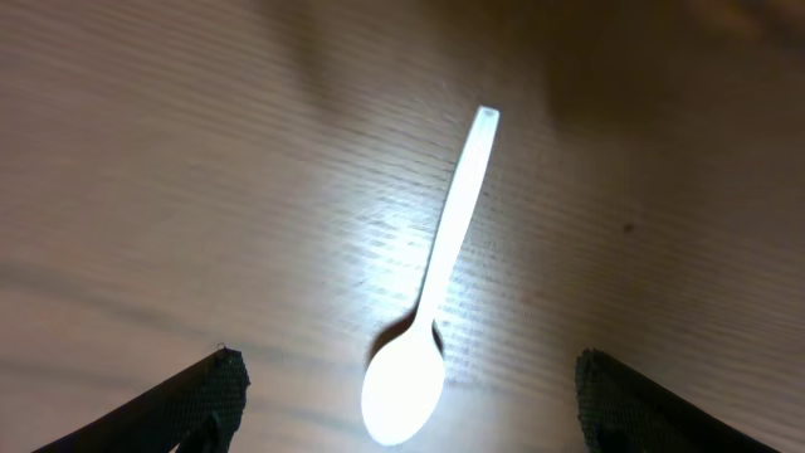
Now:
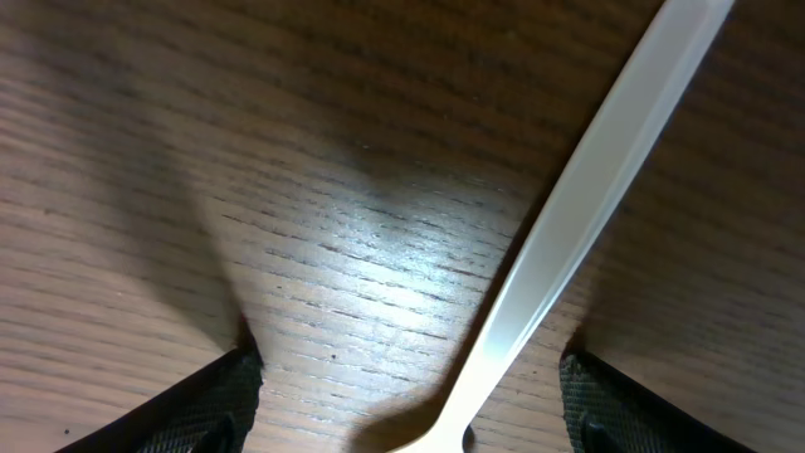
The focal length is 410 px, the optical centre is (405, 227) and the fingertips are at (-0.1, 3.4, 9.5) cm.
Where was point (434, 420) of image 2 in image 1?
[413, 319]
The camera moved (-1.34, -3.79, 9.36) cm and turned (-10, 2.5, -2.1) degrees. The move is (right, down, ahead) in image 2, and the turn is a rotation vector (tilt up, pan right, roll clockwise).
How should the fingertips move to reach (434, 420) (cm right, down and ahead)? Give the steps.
In image 1: (413, 319)
Lens distortion: small
Without the rotation = (413, 319) rotated by (10, -2.5, 2.1) degrees = (393, 246)
Disparity in y = 246 - 420 = -174 px
Pixels from centre = 246 - 227 = 19 px
Depth = (focal length × move down - pixels from centre × move ahead) / disparity = (410 × (-3.79) - 19 × 9.36) / (-174) = (-1553.9 - 177.84) / (-174) = -1731.74 / (-174) = 10.0 cm
Right of the camera = (x - centre x) × depth / focal length = (434 - 405) × 10.0 / 410 = 0.7 cm
Down from the camera = (y - centre y) × depth / focal length = (420 - 227) × 10.0 / 410 = 4.7 cm
From the fingertips = (right, down, depth) - fingertips = (0.7, 4.7, 10.0) - (-0.1, 3.4, 9.5) = (0.8, 1.3, 0.5) cm
Is that point where the fingertips would close? maybe
